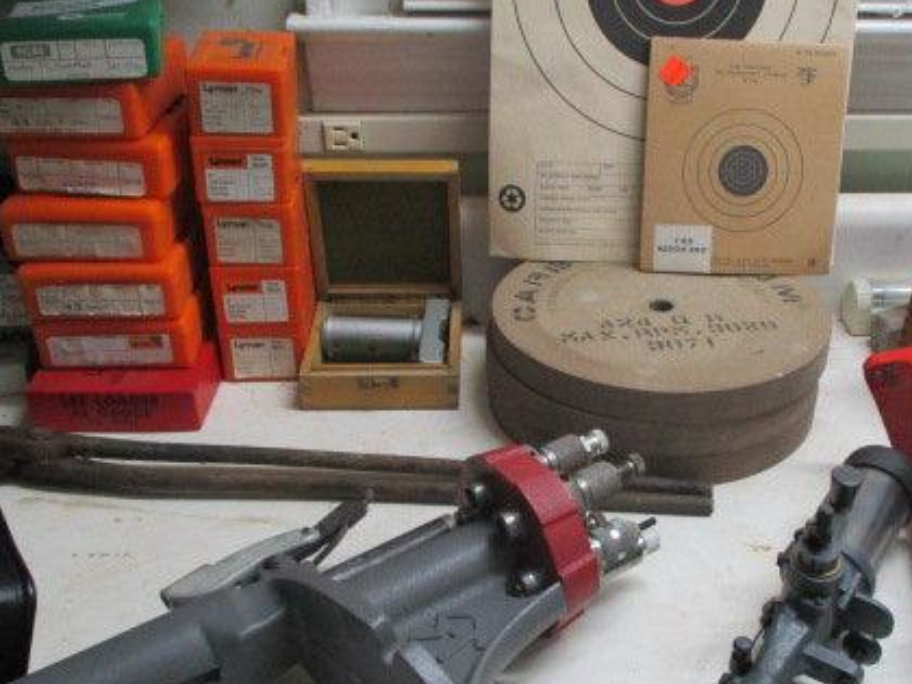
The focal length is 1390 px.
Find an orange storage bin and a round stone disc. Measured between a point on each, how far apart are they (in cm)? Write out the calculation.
Orange storage bin: at (81, 105), depth ≈ 94.2 cm
Round stone disc: at (659, 342), depth ≈ 101.1 cm
Offset across the image ≈ 42.5 cm
Depth offset = 101.1 - 94.2 = 6.9 cm
Distance = sqrt(offset across the image^2 + depth offset^2) = sqrt(42.5^2 + 6.9^2) = 43.1 cm
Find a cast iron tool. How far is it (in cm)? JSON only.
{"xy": [335, 628], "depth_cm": 76.8}
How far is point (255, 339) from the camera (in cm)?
107.8
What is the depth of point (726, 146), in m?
1.112
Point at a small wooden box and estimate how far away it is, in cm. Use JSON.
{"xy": [383, 276], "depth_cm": 114.5}
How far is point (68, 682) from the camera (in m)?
0.757
